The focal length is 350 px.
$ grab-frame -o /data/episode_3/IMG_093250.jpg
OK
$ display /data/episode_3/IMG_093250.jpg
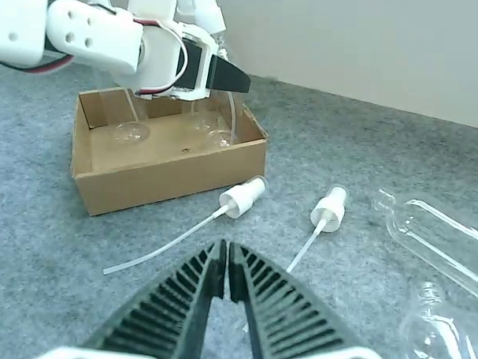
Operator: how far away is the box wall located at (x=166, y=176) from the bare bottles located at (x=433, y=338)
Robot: Just about 21.4 centimetres.
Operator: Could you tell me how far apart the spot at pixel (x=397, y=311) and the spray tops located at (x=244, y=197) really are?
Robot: I get 13.2 centimetres.
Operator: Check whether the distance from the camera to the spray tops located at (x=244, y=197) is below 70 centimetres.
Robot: yes
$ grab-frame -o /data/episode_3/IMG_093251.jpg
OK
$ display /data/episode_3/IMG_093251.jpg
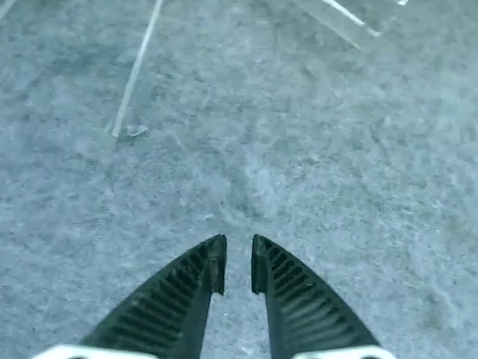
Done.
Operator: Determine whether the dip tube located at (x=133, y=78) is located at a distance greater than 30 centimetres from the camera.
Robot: no
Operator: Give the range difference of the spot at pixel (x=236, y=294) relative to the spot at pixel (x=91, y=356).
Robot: The spot at pixel (x=236, y=294) sits 14.1 centimetres further back.
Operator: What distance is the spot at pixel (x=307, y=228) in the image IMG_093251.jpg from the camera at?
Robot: Approximately 21.6 centimetres.
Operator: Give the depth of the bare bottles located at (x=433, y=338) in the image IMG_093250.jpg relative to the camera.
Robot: Looks like 20.8 centimetres.
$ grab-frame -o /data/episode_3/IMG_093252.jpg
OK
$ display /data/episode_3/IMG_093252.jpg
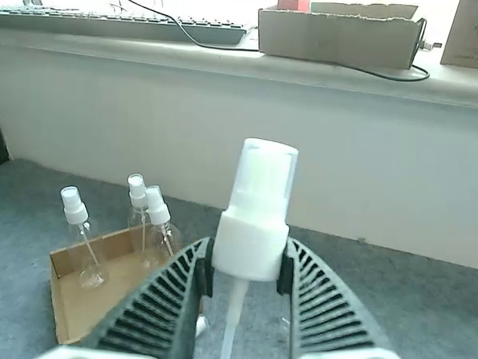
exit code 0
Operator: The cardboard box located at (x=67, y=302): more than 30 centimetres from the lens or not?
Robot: yes
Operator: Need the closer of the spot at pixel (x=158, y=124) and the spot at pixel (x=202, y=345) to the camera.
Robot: The spot at pixel (x=202, y=345).
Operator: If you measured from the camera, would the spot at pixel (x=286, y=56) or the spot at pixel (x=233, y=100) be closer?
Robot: I'd say the spot at pixel (x=286, y=56).
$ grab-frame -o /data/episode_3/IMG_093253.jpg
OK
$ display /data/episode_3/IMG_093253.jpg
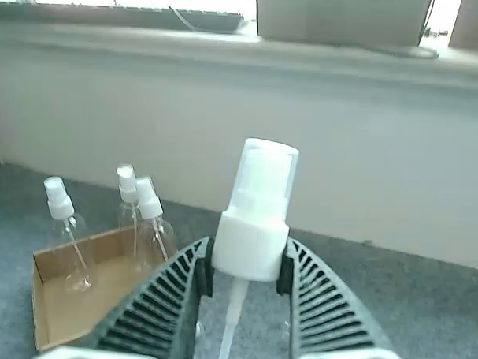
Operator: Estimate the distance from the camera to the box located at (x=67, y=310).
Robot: I'd say 41.2 centimetres.
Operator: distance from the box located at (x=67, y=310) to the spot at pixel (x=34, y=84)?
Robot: Just about 39.9 centimetres.
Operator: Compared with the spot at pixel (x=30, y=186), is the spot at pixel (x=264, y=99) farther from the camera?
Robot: no
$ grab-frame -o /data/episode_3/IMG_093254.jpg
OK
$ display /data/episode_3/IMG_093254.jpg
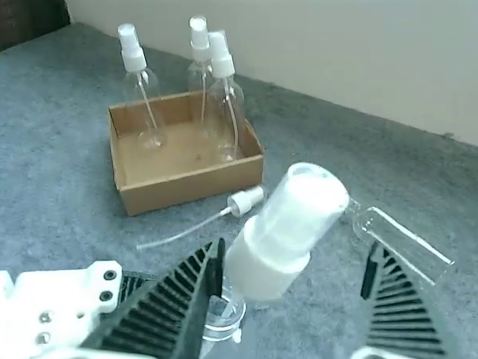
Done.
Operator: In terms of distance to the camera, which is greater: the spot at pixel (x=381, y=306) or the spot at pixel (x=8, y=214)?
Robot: The spot at pixel (x=8, y=214), by depth.
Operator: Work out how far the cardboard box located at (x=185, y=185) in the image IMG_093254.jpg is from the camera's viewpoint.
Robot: Depth: 37.0 centimetres.
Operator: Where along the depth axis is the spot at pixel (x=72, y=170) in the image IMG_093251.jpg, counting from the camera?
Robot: Around 21.8 centimetres.
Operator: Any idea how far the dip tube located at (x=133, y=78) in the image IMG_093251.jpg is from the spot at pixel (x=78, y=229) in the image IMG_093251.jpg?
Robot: It's about 9.7 centimetres.
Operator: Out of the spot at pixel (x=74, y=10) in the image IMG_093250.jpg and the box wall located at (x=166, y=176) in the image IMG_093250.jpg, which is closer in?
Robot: Should be the spot at pixel (x=74, y=10) in the image IMG_093250.jpg.
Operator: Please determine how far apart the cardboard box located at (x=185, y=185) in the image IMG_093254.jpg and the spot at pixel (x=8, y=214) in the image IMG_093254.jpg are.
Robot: About 19.1 centimetres, straight-line.
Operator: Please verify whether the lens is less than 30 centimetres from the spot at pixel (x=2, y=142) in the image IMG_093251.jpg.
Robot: yes
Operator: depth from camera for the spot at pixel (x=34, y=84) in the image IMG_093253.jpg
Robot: 61.6 centimetres.
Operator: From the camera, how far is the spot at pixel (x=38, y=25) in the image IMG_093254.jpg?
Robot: The camera is 69.7 centimetres from the spot at pixel (x=38, y=25) in the image IMG_093254.jpg.
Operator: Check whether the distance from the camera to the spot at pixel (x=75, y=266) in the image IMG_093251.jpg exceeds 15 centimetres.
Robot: yes
